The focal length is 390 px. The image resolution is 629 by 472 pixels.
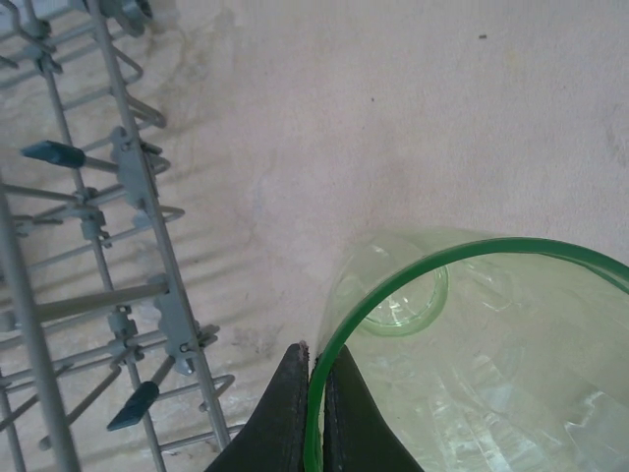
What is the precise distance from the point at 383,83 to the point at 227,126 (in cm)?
10.8

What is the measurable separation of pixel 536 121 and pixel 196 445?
0.30 metres

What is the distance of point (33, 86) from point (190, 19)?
0.414 ft

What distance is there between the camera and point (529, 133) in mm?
237

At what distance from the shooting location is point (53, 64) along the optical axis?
237 millimetres

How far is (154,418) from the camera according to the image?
260 mm

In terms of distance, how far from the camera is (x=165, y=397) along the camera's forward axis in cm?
25.7

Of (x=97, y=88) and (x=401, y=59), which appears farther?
(x=97, y=88)

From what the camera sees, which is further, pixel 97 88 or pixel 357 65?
pixel 97 88

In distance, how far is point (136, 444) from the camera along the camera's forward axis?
0.26m

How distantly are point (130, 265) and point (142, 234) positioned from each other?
0.02 metres

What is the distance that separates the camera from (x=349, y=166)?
0.25m

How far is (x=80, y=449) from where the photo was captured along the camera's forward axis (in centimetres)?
26.6

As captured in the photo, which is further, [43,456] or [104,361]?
[43,456]

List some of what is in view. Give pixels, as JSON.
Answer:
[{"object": "translucent green cup", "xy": [472, 354]}]

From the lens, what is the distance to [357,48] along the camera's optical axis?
253 mm

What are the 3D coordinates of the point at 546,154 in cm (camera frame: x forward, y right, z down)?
(23.5, 14.4, -4.8)

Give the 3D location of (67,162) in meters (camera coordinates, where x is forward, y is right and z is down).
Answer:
(0.151, -0.096, -0.028)
